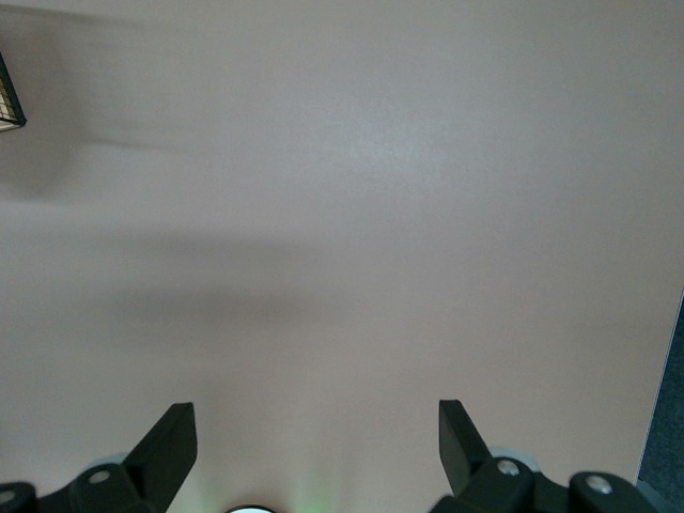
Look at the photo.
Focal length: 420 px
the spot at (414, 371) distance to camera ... 0.667 metres
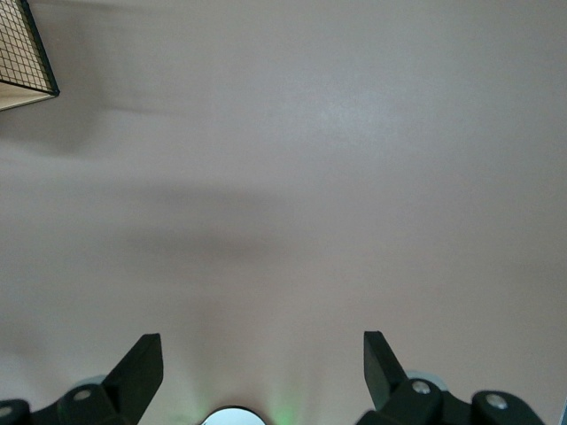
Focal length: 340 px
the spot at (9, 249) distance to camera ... 0.642 metres
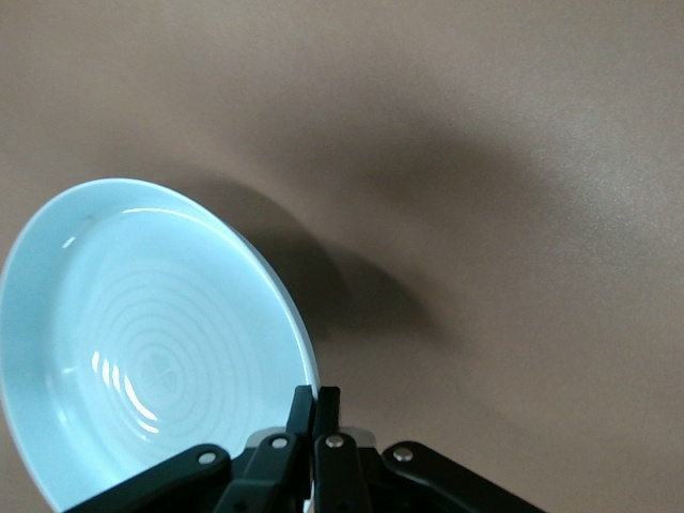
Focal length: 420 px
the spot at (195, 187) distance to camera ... 0.234 metres
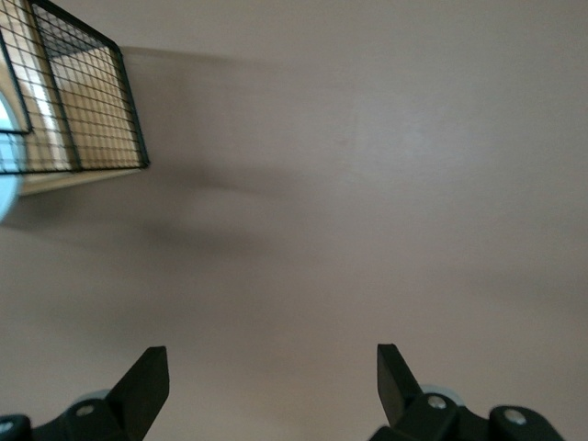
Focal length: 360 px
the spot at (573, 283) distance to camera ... 0.482 metres
